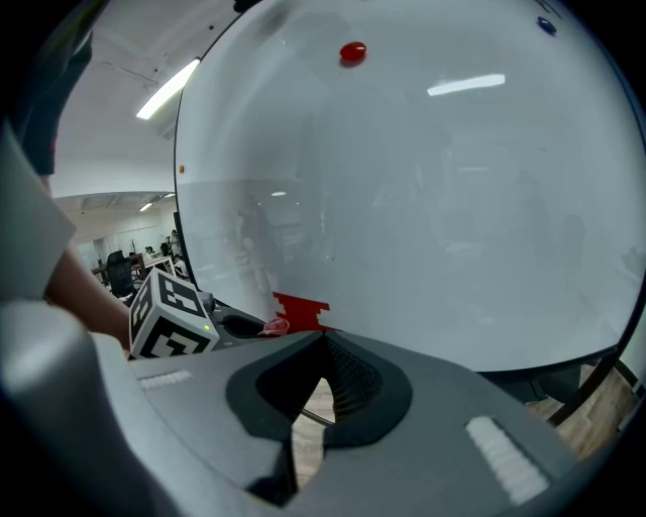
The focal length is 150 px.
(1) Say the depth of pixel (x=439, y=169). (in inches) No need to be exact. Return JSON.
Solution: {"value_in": 4}
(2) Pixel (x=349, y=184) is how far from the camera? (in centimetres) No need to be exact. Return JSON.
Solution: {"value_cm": 14}
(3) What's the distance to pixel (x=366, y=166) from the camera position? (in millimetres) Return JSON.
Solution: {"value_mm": 132}
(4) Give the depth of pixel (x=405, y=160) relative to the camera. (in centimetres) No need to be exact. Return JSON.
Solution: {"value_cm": 11}
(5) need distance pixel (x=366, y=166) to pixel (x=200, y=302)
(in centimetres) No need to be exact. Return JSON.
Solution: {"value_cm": 23}
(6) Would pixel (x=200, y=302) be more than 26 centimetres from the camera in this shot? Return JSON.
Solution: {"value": false}
